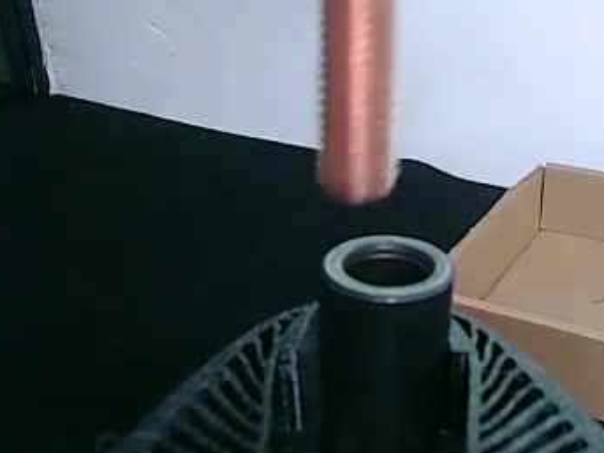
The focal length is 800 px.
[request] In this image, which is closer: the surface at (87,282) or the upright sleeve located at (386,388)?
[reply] the upright sleeve located at (386,388)
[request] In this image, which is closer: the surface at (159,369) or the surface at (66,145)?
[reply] the surface at (159,369)
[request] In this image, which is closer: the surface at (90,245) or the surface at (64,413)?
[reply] the surface at (64,413)
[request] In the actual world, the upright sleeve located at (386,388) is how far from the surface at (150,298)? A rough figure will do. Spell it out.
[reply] thirty-three centimetres
